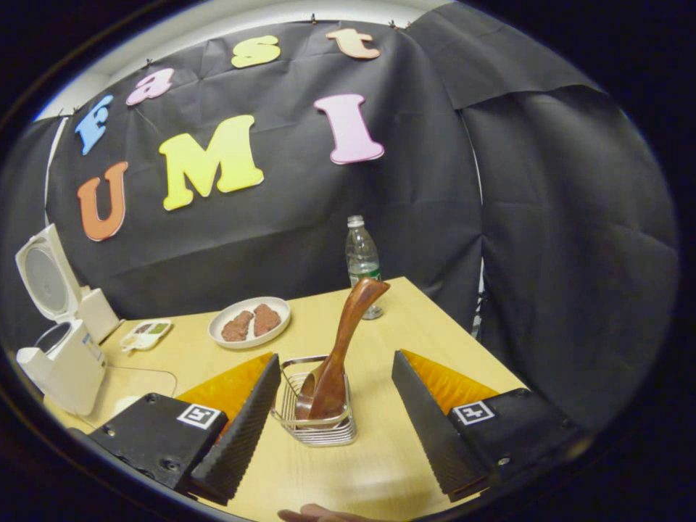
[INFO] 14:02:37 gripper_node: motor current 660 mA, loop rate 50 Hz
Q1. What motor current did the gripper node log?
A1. 660 mA

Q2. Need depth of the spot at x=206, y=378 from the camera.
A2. 309 mm

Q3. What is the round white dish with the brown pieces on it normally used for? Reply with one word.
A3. Serving

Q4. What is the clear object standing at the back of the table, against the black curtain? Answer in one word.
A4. Bottle

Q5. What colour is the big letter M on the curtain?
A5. Yellow

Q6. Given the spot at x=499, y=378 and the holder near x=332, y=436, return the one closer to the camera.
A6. The holder near x=332, y=436

